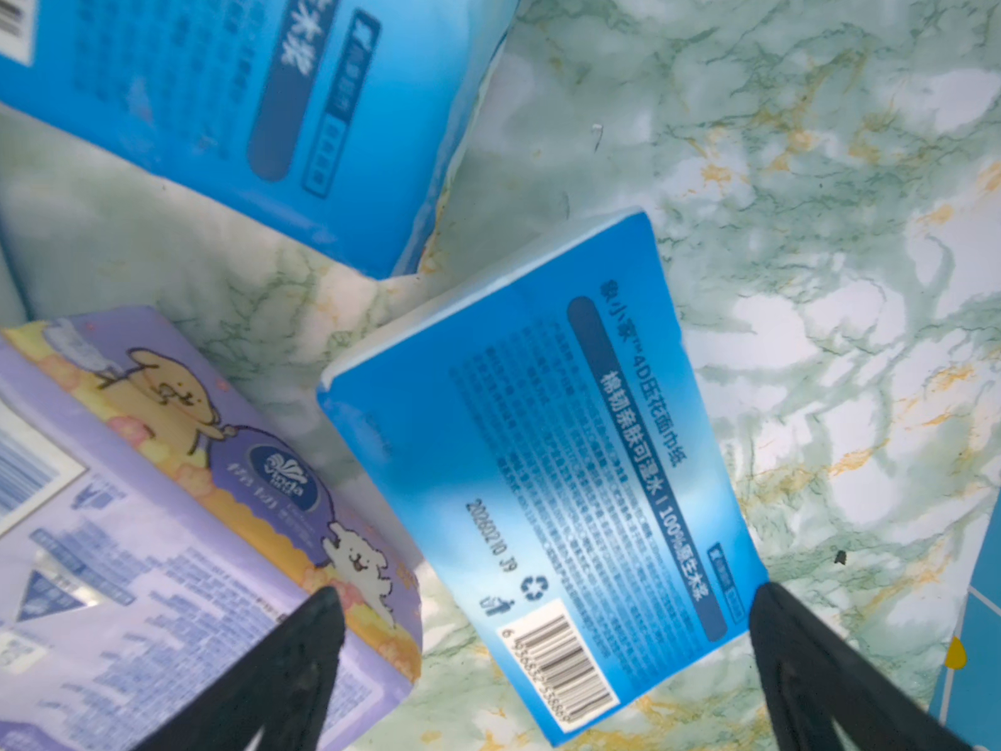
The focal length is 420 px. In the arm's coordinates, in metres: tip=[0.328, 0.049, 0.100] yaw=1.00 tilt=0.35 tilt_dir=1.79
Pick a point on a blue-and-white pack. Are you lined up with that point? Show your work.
Blue-and-white pack: at (515, 410)
Spot straight below the gripper: (524, 563)
Gap right in the image ≈ -0.003 m
Gap up in the image ≈ 0.040 m
Image right, in the arm's axes = (cos(yaw), sin(yaw)) = (cos(1.00), sin(1.00)) = (0.540, 0.841)
Image up, in the arm's axes = (-sin(yaw), cos(yaw)) = (-0.841, 0.540)
Move = gap right * image right + gap up * image up = -0.003 * (0.540, 0.841) + 0.040 * (-0.841, 0.540) = (-0.035, 0.019) m
Goal = tip + move = (0.328, 0.049) + (-0.035, 0.019) = (0.293, 0.068) m
Length of the move = sqrt((-0.035)^2 + 0.019^2) = 0.040 m
Lined up (within 0.02 m)? 0.040 >= 0.02, so no
